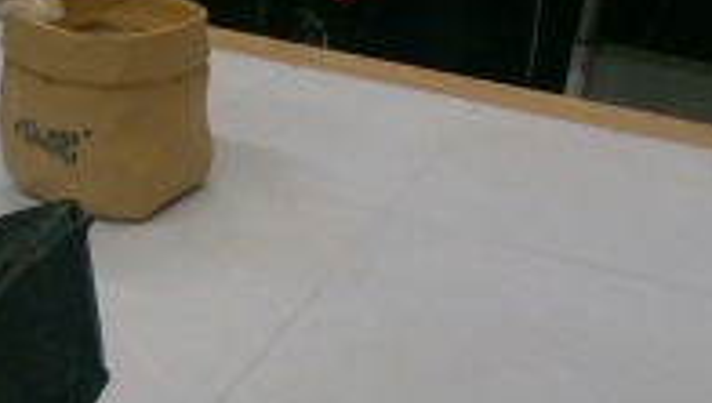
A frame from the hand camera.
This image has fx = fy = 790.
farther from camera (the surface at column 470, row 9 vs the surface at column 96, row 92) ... surface at column 470, row 9
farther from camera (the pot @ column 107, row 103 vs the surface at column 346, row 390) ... pot @ column 107, row 103
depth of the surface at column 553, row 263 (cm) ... 31
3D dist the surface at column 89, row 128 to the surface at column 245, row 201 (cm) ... 7
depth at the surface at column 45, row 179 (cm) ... 32
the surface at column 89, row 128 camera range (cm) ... 30
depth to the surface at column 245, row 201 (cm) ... 34
